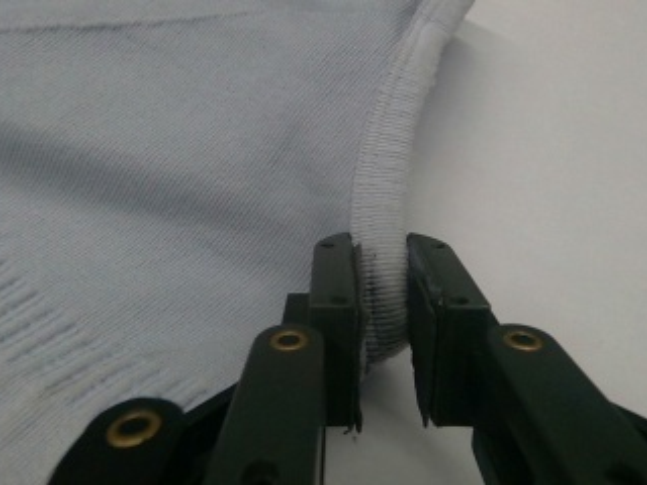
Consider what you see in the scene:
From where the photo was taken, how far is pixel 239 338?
12.1cm

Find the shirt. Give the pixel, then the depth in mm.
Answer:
[116, 130], 167 mm

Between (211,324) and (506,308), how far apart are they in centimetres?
8.9

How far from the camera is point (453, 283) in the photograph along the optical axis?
0.269 ft

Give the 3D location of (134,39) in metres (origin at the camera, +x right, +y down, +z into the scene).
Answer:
(-0.080, -0.086, 0.189)

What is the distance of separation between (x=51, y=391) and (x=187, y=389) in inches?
1.31

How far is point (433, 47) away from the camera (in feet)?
0.444

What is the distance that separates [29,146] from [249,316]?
0.110 metres

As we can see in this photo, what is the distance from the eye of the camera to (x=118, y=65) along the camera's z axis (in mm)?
184

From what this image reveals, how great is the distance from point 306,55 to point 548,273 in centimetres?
12.8

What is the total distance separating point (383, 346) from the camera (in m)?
0.097

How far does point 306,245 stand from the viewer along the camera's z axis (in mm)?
145

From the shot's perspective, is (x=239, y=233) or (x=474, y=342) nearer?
(x=474, y=342)

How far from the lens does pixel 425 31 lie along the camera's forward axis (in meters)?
0.137

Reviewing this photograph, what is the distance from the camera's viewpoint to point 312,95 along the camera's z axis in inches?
6.92

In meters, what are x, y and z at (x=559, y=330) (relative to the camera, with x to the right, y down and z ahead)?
(0.072, 0.027, 0.131)

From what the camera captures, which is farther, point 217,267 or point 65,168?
point 65,168
